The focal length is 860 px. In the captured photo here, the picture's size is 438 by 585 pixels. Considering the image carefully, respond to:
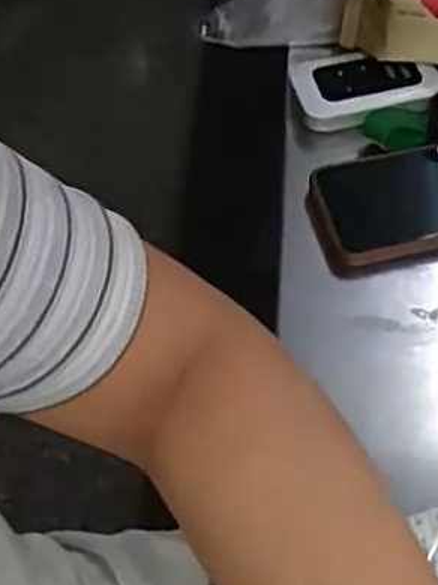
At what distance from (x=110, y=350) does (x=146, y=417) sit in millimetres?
40

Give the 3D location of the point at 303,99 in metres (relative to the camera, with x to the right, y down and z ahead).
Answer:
(0.057, -0.128, 0.572)

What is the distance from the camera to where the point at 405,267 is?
0.501m

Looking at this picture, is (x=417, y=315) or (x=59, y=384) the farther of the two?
(x=417, y=315)

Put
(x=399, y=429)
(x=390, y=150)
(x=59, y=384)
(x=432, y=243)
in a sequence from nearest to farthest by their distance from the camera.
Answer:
(x=59, y=384)
(x=399, y=429)
(x=432, y=243)
(x=390, y=150)

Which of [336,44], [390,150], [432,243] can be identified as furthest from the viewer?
[336,44]

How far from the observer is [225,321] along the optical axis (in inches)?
12.80

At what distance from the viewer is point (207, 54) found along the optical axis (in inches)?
93.69

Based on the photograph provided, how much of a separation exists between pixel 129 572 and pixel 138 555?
0.014 m

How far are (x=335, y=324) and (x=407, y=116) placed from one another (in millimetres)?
159

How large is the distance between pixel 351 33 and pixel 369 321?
0.749 feet

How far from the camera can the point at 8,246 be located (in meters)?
0.269

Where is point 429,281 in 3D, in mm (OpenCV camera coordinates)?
(122, -7, 489)

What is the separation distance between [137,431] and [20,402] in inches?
1.74

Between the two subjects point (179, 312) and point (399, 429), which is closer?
point (179, 312)

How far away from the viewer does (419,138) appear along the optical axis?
55.2 centimetres

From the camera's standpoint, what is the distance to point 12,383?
287 mm

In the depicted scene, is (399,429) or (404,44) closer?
(399,429)

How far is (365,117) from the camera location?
1.825ft

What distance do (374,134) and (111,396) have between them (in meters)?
0.304

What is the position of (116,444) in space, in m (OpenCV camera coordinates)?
(-0.039, 0.058, 0.332)

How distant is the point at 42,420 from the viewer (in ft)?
1.073

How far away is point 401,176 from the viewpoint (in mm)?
539
